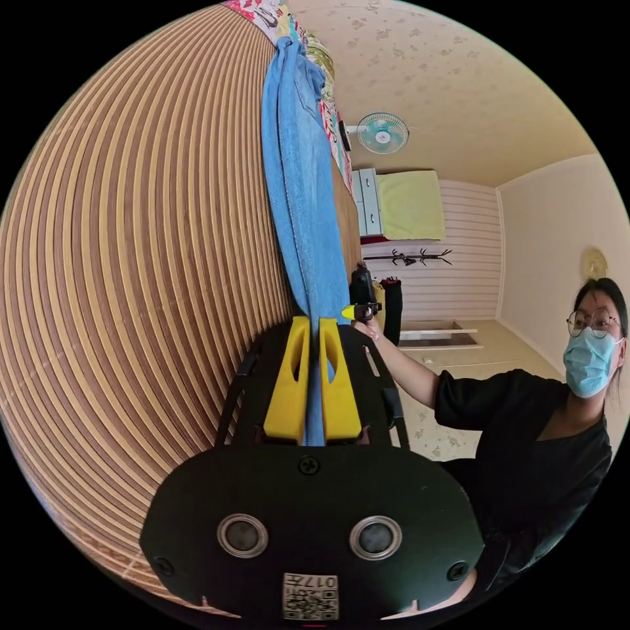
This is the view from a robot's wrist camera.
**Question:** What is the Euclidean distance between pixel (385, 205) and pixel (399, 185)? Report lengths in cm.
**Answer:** 38.4 cm

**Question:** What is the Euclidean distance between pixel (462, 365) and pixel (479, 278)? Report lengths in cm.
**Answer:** 187.5 cm

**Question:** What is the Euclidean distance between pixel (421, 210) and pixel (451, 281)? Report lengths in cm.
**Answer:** 131.9 cm

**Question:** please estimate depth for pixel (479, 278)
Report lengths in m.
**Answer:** 2.519 m

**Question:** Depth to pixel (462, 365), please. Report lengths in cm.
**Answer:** 181.7 cm

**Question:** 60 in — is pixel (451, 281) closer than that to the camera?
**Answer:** No

